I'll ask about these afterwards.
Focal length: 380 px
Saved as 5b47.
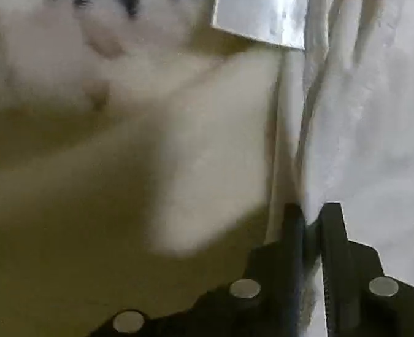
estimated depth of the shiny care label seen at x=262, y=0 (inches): 4.9
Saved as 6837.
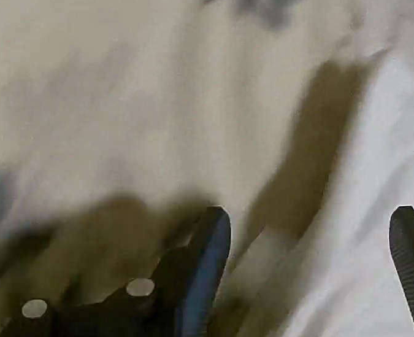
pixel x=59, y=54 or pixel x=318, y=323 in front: pixel x=59, y=54
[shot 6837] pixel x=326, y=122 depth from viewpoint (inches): 7.3
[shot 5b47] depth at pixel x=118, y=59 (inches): 5.7
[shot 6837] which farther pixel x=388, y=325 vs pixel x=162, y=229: pixel x=388, y=325
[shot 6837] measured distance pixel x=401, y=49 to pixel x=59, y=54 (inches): 8.4
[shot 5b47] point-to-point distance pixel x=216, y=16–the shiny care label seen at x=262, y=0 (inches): 0.7
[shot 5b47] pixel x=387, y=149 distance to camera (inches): 5.7
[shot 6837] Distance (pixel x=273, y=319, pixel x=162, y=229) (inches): 2.5
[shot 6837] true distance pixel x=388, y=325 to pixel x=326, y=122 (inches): 4.9
